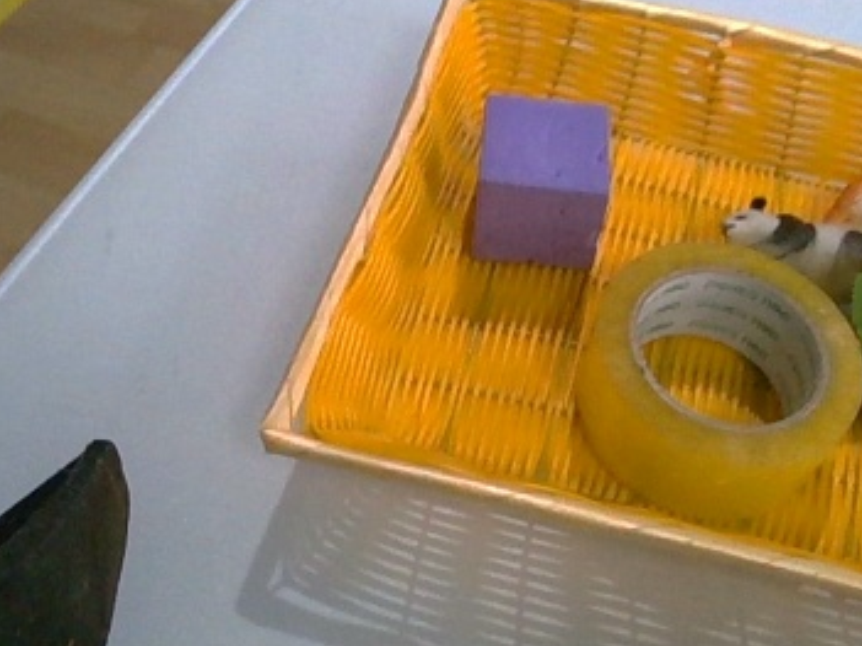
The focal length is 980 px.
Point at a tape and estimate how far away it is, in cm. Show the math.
Pixel: (698, 465)
Edge pixels: (600, 305), (827, 456)
Span in pixels = √((827 − 600)² + (456 − 305)²) = 273 px
Actual span ≈ 10.4 cm
Distance = focal length × actual span / span in pixels = 980 × 10.4 / 273 = 37.3 cm
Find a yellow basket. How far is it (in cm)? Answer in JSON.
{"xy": [435, 359], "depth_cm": 45.1}
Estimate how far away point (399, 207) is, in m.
0.441
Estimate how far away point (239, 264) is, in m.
0.495
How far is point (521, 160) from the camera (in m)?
0.440
